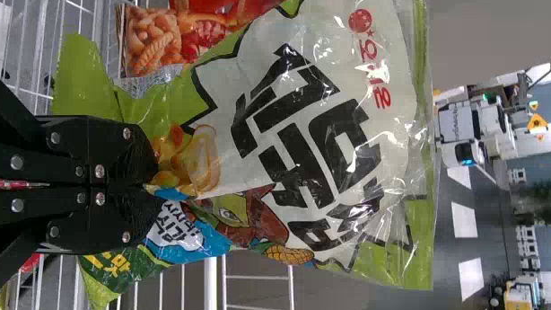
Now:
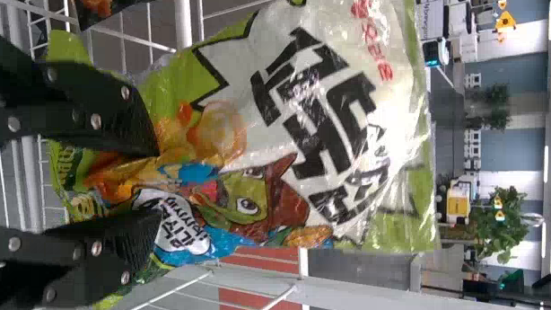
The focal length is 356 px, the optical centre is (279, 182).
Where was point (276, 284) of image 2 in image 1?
out of view
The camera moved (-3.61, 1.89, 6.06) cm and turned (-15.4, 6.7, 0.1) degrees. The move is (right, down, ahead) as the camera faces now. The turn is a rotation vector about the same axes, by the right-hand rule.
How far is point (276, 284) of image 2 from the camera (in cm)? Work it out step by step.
Match in image 1: out of view, so can't triangulate
Estimated depth ≈ 24.7 cm
